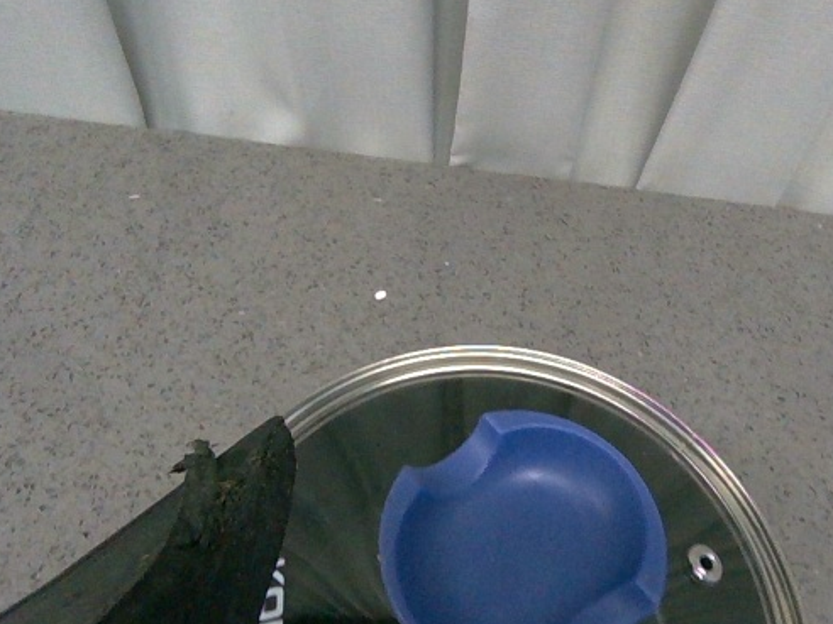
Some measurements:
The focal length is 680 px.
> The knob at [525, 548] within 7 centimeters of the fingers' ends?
Yes.
